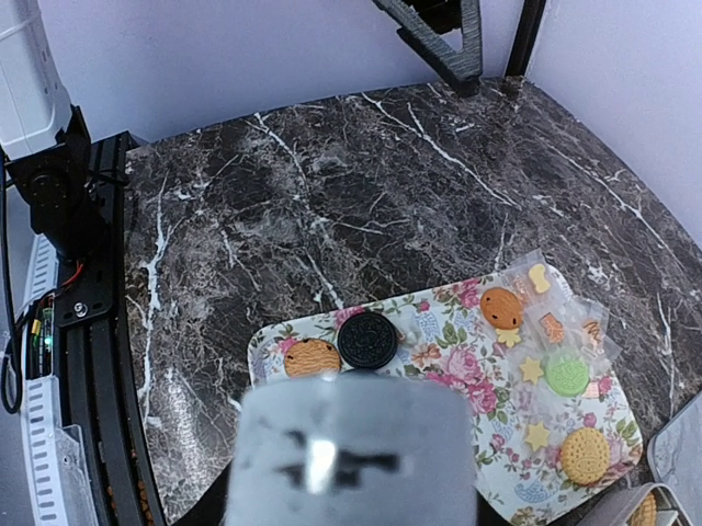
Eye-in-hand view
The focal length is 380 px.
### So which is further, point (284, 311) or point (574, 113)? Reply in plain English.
Looks like point (574, 113).

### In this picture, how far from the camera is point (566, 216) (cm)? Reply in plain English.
Somewhere near 39.1cm.

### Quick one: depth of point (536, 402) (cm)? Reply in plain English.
The depth is 26.2cm.

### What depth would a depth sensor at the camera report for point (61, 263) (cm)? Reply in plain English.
The depth is 32.3cm.

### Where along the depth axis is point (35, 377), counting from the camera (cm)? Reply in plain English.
Roughly 26.1cm.

